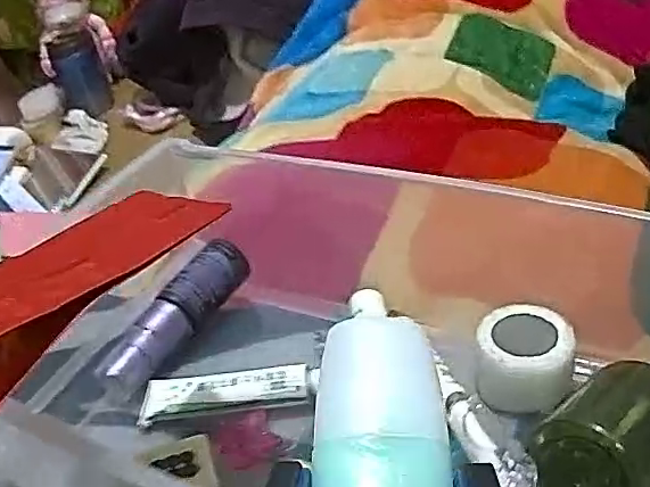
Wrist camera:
**Question:** Seen from the camera, which direction should I sweep my arm to get from the purple tube at 179,310 over to the dark green bottle at 611,442: right or left? Format: JSON
**Answer:** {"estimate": "right"}

**Question:** If you stood facing the lens, would the flat green-white packet at 224,395 be on your right compared to the pale blue-green bottle at 384,481? Format: JSON
**Answer:** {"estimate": "yes"}

**Question:** For the longest reach from an image edge to the flat green-white packet at 224,395, should the arm enter from the right or left edge? Format: JSON
**Answer:** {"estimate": "right"}

**Question:** If you stood facing the lens, would the pale blue-green bottle at 384,481 be on your right compared to the purple tube at 179,310? Format: JSON
**Answer:** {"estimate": "no"}

**Question:** Taking x to grow rightward, would the offset dx = x_object - x_centre for the white tape roll at 526,355 be negative or positive? Format: JSON
**Answer:** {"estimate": "positive"}

**Question:** In photo terms, if a rope tied to the white tape roll at 526,355 is pulled leftwards, does the white tape roll at 526,355 move away from the centre or toward the centre? Format: JSON
**Answer:** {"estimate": "toward the centre"}

